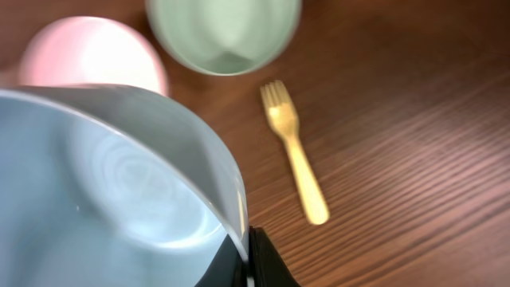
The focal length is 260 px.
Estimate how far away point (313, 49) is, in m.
0.26
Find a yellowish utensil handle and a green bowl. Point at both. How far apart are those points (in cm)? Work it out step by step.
Yellowish utensil handle: at (311, 194), depth ≈ 28.4 cm
Green bowl: at (224, 36), depth ≈ 26.4 cm
Offset across the image ≈ 19.0 cm
Depth offset = 28.4 - 26.4 = 2.0 cm
Total distance = √(offset across the image² + depth offset²) = √(19.0² + 2.0²) = 19.1 cm
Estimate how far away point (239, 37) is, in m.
0.26
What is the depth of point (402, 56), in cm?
26.3
